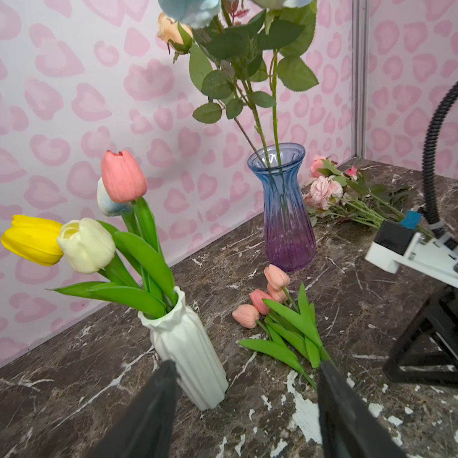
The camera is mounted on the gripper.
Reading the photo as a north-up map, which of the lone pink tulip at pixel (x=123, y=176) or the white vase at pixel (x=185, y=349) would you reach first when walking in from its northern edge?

The lone pink tulip.

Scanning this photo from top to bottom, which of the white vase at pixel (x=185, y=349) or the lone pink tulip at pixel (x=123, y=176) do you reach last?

The white vase.

